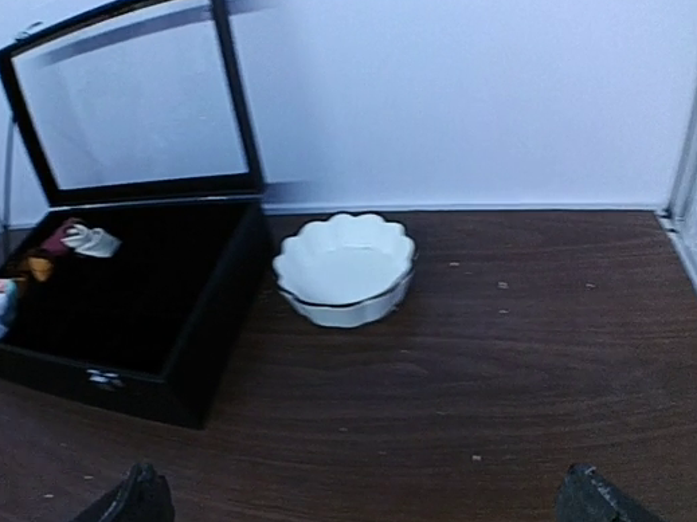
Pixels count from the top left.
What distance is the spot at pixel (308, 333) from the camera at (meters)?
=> approximately 0.433 m
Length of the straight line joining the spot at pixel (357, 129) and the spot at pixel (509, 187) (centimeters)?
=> approximately 20.3 cm
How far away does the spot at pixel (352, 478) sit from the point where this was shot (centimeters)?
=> approximately 31.5 cm
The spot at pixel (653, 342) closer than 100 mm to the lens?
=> no
